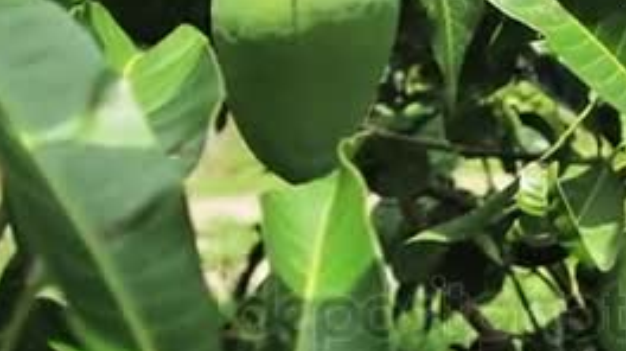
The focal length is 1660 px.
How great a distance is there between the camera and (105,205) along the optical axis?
0.35 meters

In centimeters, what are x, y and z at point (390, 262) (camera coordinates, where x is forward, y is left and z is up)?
(90, -4, -5)

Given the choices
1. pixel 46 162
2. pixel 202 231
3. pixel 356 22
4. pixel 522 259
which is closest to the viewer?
pixel 46 162

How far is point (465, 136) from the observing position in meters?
0.96

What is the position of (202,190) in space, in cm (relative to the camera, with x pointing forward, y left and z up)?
(551, 36, -5)

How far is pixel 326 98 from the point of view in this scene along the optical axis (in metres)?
0.56

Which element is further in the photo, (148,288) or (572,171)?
(572,171)

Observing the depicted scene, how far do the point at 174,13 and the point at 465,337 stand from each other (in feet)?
2.02

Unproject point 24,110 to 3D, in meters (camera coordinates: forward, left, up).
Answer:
(0.35, 0.06, 0.01)

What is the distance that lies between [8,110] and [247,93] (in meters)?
0.22

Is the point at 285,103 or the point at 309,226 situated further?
the point at 285,103

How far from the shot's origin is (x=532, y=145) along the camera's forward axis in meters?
1.00

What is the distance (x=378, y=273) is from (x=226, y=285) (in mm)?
1475

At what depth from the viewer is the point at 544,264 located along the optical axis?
0.90m

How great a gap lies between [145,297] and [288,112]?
214mm

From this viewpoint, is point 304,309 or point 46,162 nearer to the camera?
point 46,162

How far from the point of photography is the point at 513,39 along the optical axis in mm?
742

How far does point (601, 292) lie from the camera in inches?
30.0

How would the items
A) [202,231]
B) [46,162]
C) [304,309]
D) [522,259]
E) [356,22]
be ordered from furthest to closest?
[202,231], [522,259], [356,22], [304,309], [46,162]

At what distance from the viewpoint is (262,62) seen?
559 millimetres

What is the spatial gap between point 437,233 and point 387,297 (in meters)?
0.38

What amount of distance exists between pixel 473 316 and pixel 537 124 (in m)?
0.13

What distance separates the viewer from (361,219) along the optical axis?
0.44 meters
